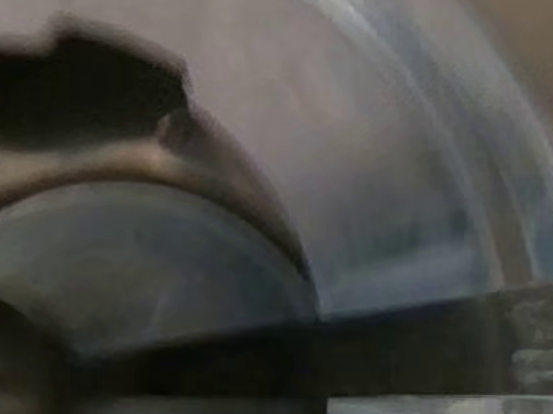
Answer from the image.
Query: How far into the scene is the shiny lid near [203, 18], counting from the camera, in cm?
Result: 18.5
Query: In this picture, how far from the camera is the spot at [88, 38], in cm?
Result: 18.7
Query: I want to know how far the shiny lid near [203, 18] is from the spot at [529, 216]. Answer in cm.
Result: 7.6
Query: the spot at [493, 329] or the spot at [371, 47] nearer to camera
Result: spot at [493, 329]
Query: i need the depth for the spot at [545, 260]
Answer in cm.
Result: 17.2
